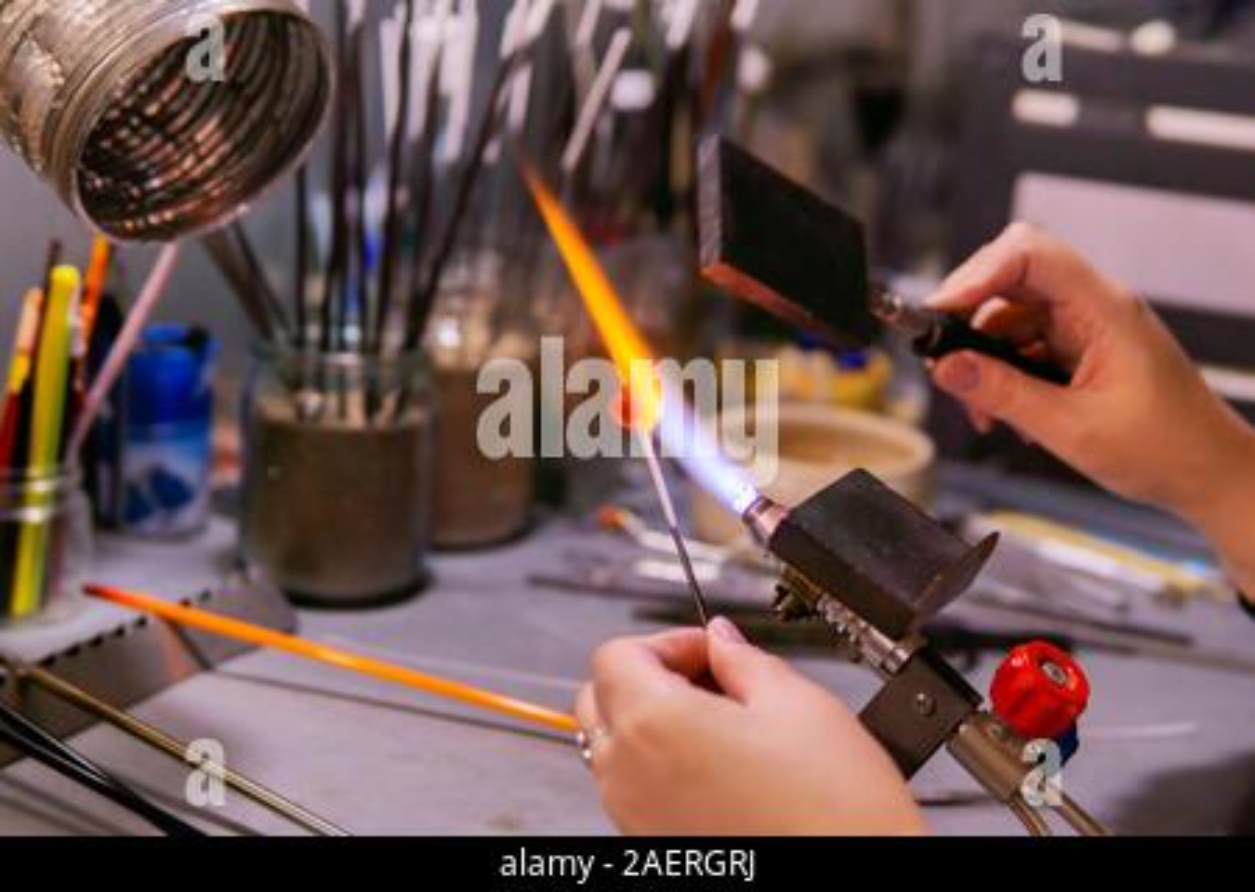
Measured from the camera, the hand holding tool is 92.3 centimeters away.
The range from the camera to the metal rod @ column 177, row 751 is 91.9 centimeters.
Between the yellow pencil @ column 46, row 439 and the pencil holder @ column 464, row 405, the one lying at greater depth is the pencil holder.
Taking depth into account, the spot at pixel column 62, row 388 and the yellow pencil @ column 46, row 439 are 2.3 centimeters apart.
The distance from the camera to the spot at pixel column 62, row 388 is 99.2 centimeters.
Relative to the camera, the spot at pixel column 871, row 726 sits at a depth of 78.9 centimeters.
